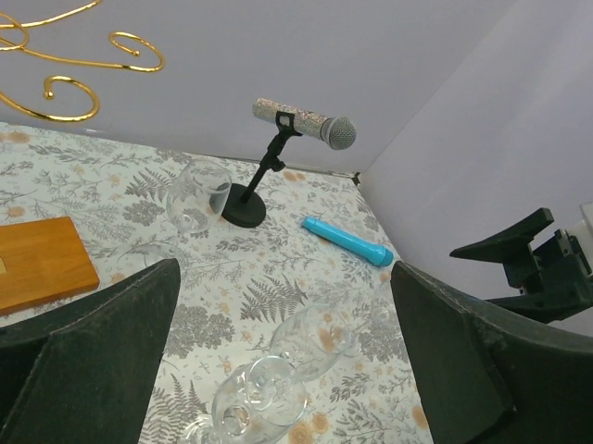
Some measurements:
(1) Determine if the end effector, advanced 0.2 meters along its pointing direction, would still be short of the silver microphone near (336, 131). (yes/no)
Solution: Yes.
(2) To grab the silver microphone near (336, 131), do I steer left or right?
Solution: Right.
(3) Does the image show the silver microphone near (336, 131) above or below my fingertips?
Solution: Above.
